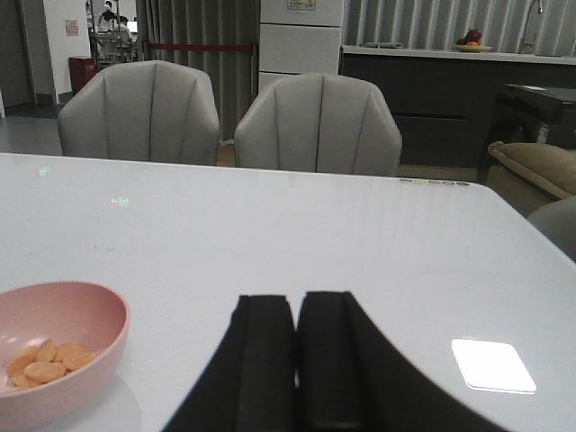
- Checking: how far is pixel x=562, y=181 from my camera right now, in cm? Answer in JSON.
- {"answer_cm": 123.3}
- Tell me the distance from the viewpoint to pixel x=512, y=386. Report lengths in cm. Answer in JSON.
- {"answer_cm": 37.2}
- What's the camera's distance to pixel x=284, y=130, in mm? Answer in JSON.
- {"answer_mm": 1305}
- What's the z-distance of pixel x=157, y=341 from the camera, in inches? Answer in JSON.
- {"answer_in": 15.8}
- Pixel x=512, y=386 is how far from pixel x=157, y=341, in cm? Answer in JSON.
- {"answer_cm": 30.7}
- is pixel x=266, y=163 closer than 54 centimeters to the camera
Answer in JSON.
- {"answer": false}
